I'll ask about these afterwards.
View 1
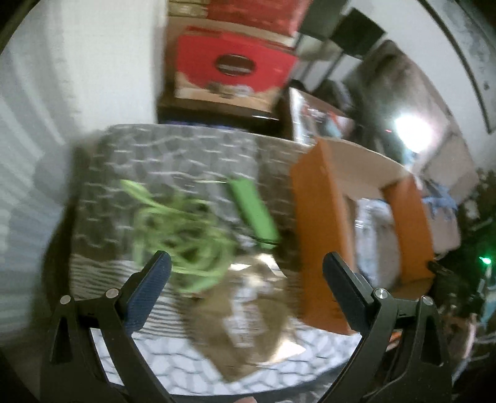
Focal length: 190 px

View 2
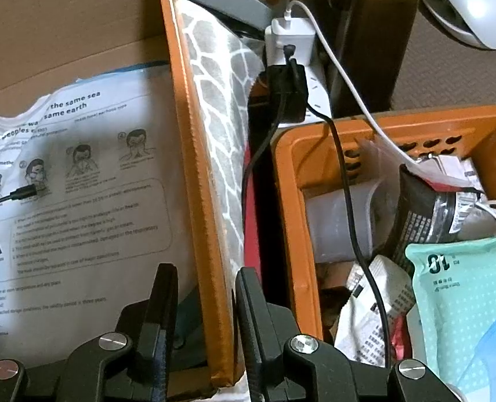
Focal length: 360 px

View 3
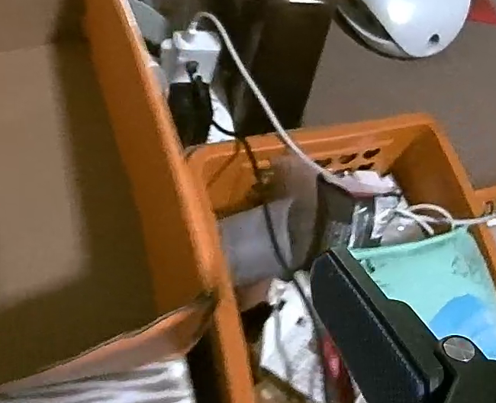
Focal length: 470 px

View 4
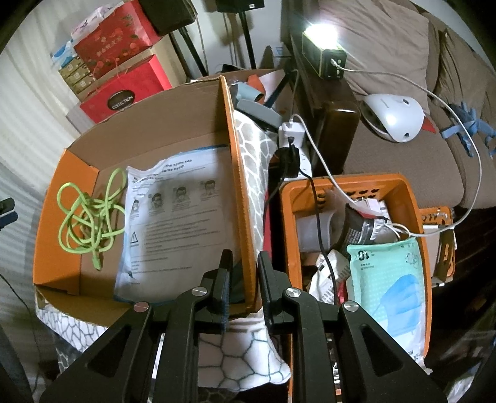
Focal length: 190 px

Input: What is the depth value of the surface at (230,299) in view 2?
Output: 102 mm
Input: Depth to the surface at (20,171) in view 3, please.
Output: 250 mm
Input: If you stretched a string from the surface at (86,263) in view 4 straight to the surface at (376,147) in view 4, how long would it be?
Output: 687 mm
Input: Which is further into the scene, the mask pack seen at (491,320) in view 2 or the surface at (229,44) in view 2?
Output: The surface at (229,44) in view 2
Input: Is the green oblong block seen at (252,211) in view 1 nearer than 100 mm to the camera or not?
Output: No
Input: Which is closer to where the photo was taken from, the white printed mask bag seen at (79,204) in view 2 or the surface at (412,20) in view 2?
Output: The white printed mask bag seen at (79,204) in view 2
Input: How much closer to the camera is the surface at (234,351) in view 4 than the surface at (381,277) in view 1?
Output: 126 mm
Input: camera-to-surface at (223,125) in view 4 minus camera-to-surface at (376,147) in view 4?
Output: -162 mm
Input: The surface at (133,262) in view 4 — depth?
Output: 189 mm
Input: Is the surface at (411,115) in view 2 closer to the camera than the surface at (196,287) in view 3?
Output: No
